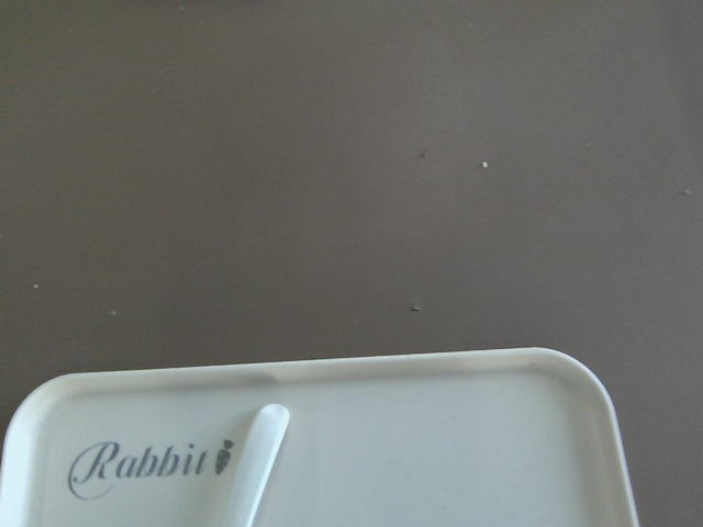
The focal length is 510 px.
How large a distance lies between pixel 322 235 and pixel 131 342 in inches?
4.86

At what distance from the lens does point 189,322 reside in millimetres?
287

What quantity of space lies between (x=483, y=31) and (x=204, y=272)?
0.234 meters

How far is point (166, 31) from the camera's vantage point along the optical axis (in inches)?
13.68

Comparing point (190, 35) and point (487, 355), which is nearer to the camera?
point (487, 355)

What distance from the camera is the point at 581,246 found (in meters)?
0.284

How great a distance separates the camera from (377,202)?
0.300 metres

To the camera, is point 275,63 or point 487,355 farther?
point 275,63

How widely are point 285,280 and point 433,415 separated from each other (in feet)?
0.359

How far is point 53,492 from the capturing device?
0.263 m

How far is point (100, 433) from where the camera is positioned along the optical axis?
0.885ft

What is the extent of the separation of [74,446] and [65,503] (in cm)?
2.8

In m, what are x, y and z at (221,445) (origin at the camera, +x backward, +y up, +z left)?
(-0.264, -0.095, 0.068)

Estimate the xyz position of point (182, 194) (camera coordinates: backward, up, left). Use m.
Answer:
(-0.311, 0.041, 0.104)

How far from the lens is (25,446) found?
0.264 meters

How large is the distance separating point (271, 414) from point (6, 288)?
180 mm

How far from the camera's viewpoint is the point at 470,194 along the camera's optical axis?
0.976ft

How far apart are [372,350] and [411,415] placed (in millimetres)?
39

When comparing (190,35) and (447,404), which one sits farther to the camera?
(190,35)

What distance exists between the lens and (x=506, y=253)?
0.937 ft

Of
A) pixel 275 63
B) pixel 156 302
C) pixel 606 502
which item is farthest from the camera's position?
pixel 275 63

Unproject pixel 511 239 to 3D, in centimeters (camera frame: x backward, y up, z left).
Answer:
(-28.8, 1.2, -9.0)

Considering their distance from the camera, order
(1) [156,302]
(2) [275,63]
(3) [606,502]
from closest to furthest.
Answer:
(3) [606,502] → (1) [156,302] → (2) [275,63]
